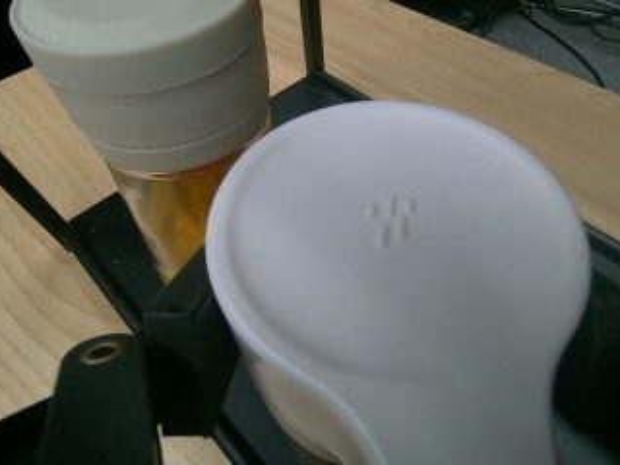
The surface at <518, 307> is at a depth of 47 mm.
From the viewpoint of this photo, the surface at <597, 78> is 1283 mm away.
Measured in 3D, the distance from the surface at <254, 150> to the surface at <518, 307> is 43 mm.
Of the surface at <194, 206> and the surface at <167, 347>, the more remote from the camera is the surface at <194, 206>.
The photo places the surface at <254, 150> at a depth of 66 mm.
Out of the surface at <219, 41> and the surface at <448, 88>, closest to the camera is the surface at <219, 41>.
